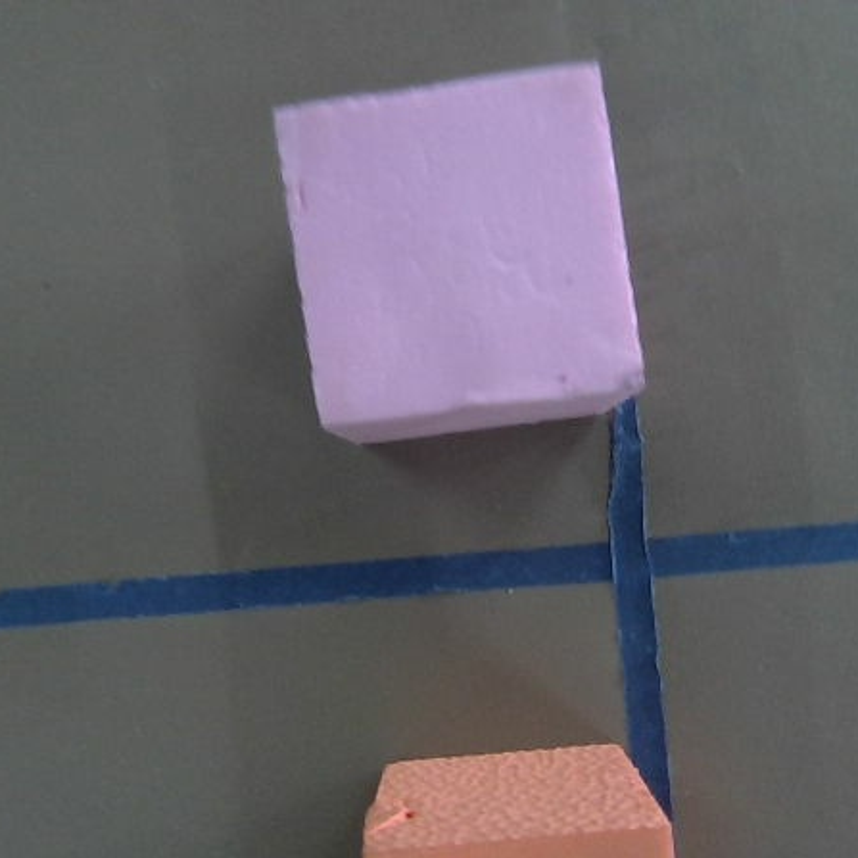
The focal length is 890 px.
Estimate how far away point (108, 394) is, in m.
0.226
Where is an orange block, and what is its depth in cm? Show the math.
Pixel: (557, 834)
Edge pixels: (365, 833), (670, 833)
Span in the image = 670 - 365 = 305 px
Actual span ≈ 5.7 cm
Distance from the camera = focal length × actual span / span in the image = 890 × 5.7 / 305 = 16.6 cm
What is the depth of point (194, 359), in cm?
22.6
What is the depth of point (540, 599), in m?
0.222
